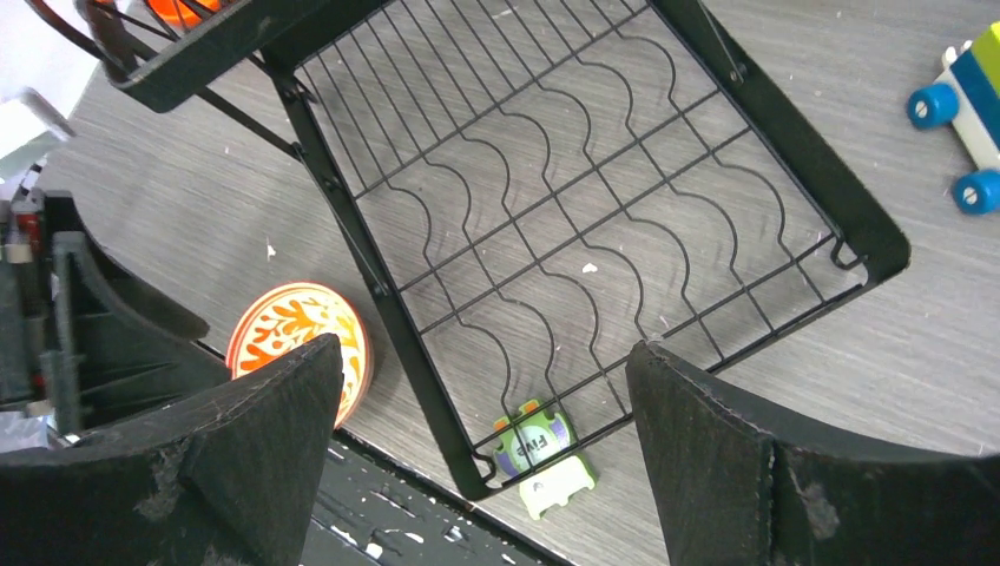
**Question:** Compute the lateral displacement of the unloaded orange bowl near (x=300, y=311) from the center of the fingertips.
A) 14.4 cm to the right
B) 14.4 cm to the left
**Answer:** B

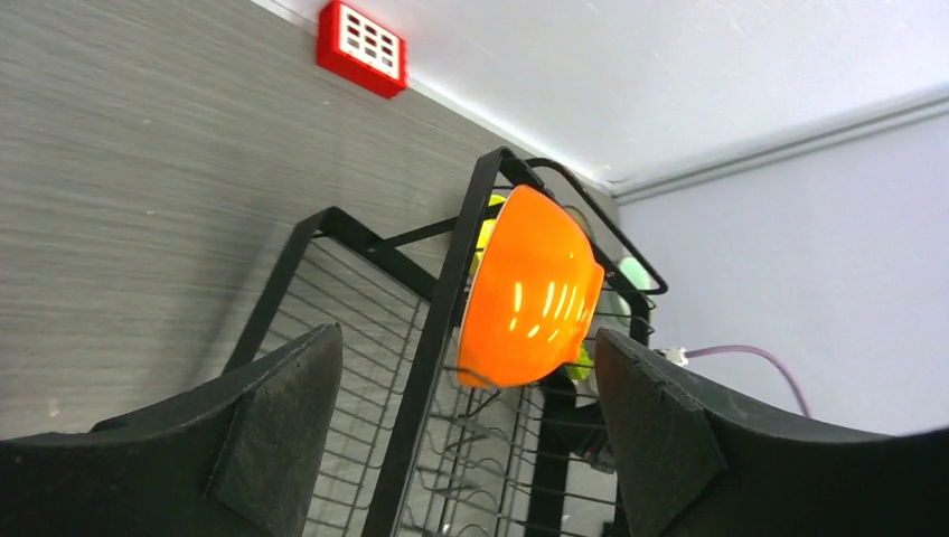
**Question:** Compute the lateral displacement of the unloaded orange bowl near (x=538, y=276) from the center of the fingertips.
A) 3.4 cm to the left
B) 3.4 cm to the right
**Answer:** B

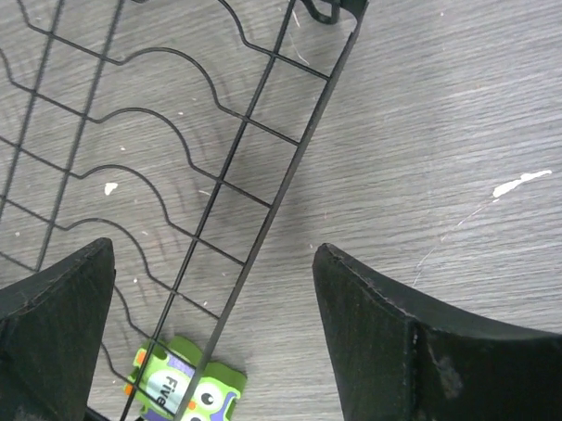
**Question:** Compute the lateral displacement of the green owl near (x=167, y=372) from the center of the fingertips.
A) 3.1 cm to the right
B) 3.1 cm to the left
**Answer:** B

